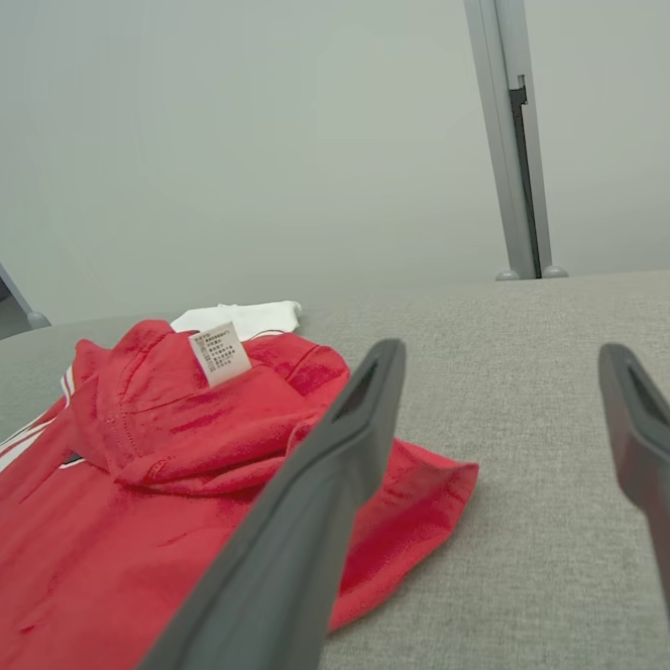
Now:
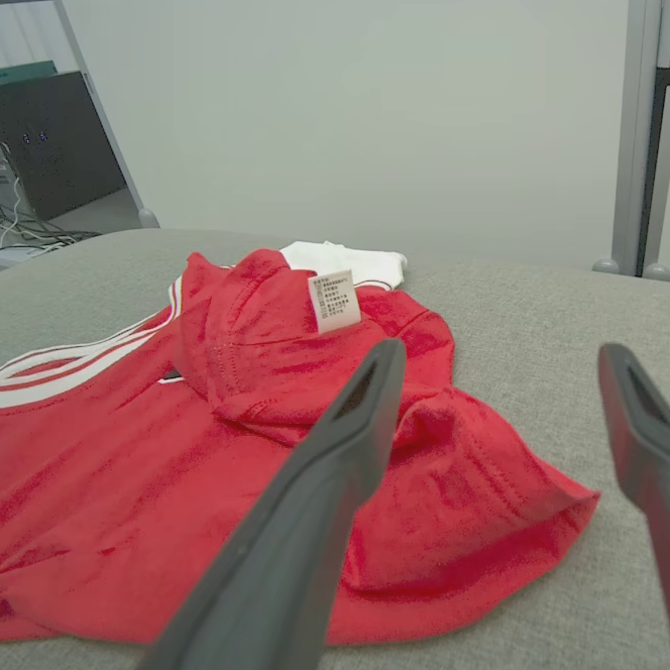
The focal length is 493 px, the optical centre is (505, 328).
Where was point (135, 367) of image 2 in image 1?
[36, 460]
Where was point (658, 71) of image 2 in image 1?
[510, 93]
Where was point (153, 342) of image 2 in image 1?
[50, 432]
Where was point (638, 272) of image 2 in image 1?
[536, 276]
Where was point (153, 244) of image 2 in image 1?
[42, 343]
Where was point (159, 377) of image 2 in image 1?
[60, 463]
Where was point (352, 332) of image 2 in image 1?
[244, 380]
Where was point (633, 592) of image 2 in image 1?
[521, 543]
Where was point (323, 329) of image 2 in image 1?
[213, 382]
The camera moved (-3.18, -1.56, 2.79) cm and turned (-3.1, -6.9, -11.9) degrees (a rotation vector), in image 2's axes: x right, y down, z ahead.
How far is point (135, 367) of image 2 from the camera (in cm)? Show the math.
In image 1: (36, 460)
Lens distortion: too large to triangulate
Estimated depth ≈ 27.2 cm
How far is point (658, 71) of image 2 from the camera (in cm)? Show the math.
In image 1: (510, 93)
Lens distortion: small
Without the rotation = (510, 93) rotated by (3.1, 6.9, 11.9) degrees = (624, 68)
Shift in x = 624 − 658 = -34 px
Pixels from centre = 624 − 505 = 119 px
Depth = (focal length × move right − pixels from centre × move ahead) ÷ shift = (493 × (-3.18) − 119 × 2.79) ÷ (-34) = (-1567.74 − 332.01) ÷ (-34) = -1899.75 ÷ (-34) = 55.9 cm
